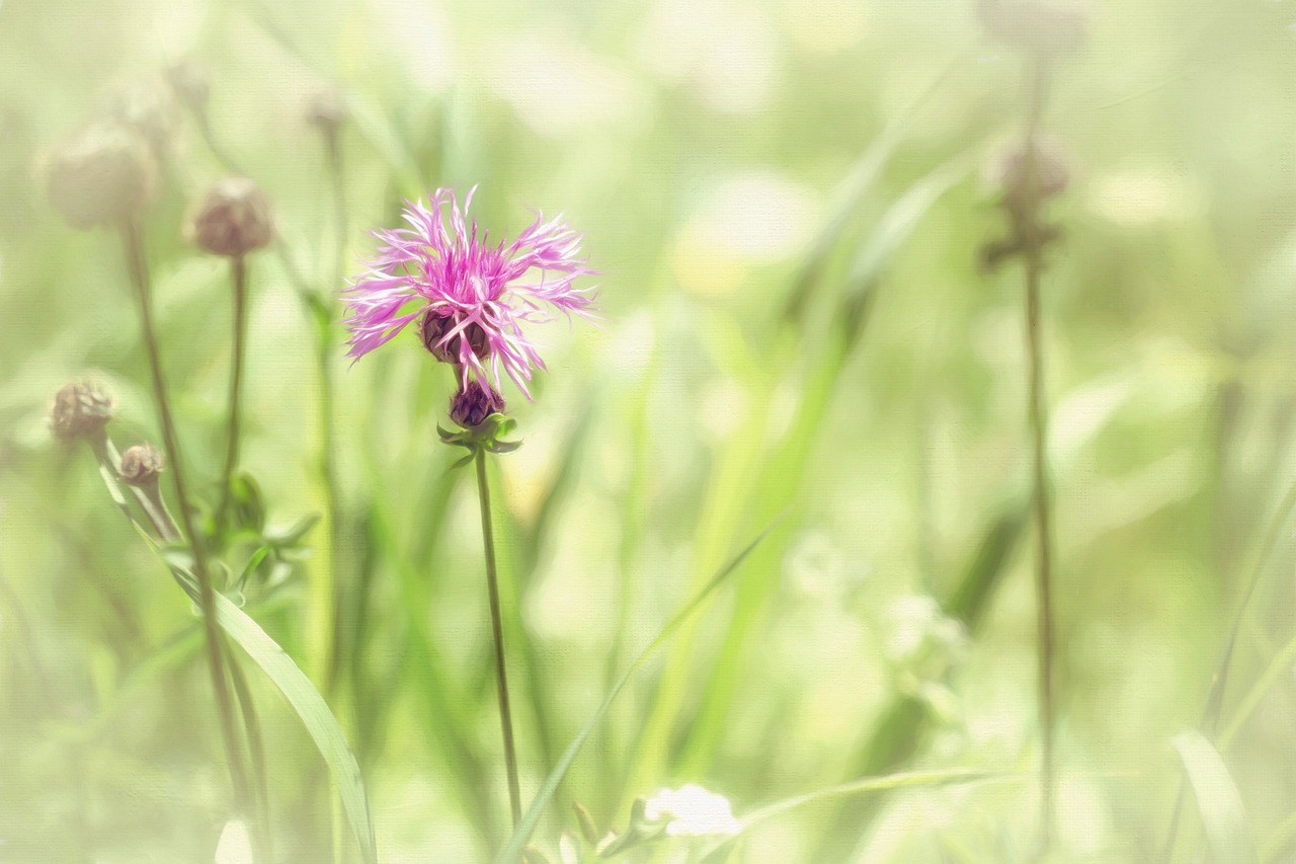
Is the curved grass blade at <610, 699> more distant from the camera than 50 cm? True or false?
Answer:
False
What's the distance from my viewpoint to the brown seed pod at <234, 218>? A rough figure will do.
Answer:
Roughly 23 cm
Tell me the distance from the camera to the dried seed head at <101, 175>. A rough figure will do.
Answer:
Roughly 21 cm
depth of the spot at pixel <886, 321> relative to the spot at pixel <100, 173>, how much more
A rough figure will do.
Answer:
Roughly 4 cm
